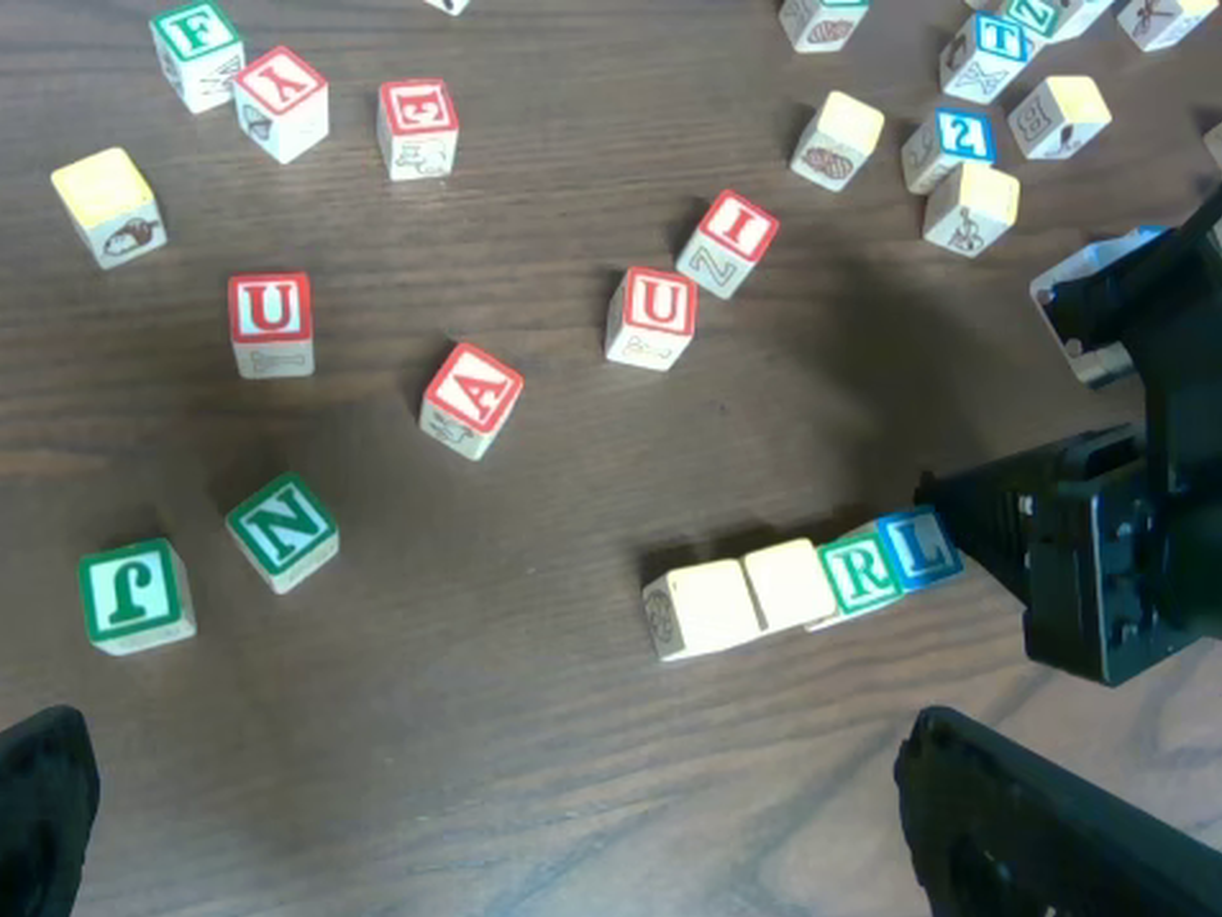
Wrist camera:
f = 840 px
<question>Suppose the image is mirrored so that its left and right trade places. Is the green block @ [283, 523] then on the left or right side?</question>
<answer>right</answer>
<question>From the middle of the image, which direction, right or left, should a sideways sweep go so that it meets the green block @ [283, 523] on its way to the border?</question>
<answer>left</answer>
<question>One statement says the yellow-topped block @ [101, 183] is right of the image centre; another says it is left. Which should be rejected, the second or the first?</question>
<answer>the first</answer>
